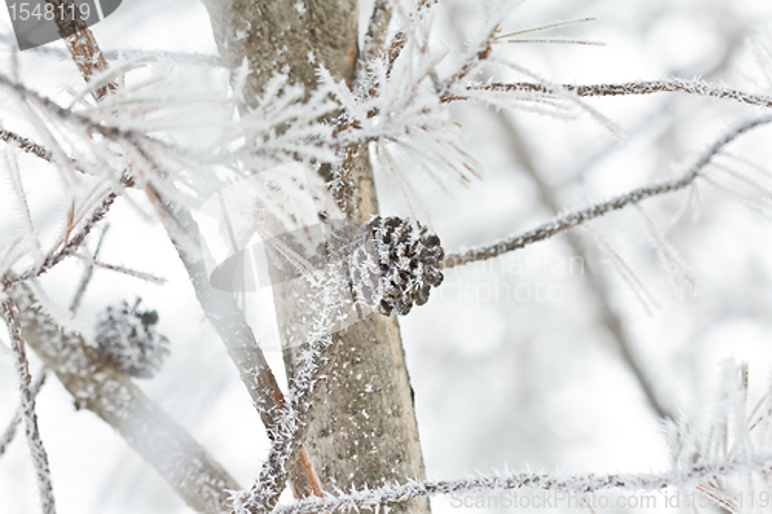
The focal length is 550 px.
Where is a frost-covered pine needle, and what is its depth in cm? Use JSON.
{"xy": [669, 257], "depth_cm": 26.6}
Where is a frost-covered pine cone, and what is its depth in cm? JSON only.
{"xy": [394, 264], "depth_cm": 22.3}
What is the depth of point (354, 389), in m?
0.264
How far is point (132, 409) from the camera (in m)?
0.277
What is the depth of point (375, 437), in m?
0.262
